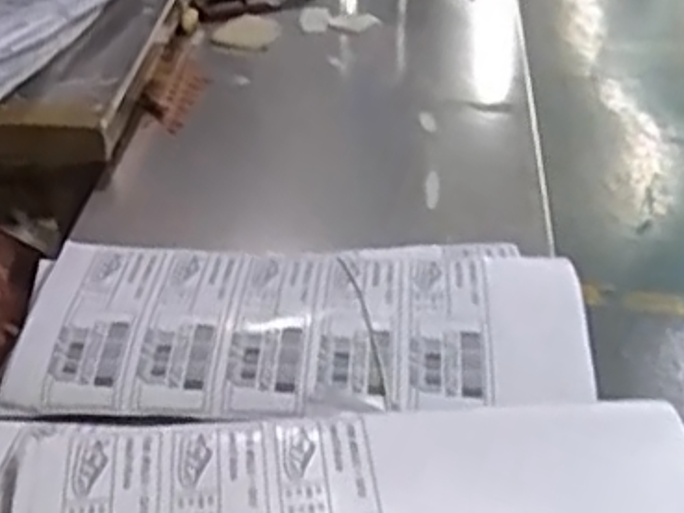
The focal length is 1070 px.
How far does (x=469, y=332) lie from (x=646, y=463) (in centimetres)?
10.6

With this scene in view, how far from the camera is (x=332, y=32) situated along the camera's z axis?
33.49 inches

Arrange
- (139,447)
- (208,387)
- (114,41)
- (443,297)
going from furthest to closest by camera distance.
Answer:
(114,41), (443,297), (208,387), (139,447)

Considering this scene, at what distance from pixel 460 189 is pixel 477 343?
9.87 inches

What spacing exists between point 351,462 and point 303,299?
0.406 ft

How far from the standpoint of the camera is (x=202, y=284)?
0.521 metres

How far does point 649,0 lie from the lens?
1117 mm

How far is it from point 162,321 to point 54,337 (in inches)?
1.96

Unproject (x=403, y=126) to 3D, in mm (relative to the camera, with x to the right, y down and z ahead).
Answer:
(45, -96, 803)

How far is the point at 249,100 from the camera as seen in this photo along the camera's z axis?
901mm

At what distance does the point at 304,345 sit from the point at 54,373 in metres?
0.113

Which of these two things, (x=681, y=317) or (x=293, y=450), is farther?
(x=681, y=317)

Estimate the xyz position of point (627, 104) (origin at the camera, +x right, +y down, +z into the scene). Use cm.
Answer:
(22.7, -12.0, 87.3)

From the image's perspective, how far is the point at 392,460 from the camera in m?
0.411

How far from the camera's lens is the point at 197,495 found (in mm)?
388

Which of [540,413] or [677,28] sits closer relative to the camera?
[540,413]

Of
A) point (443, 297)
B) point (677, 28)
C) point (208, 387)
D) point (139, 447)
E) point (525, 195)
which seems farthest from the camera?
point (677, 28)

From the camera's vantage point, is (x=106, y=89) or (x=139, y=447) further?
(x=106, y=89)

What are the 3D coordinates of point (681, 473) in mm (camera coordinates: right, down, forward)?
(126, 80, 397)

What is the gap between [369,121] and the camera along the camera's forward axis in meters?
0.827

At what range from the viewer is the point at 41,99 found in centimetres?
66.8

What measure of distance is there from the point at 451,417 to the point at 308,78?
1.564ft

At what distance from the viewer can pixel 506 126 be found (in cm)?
71.5
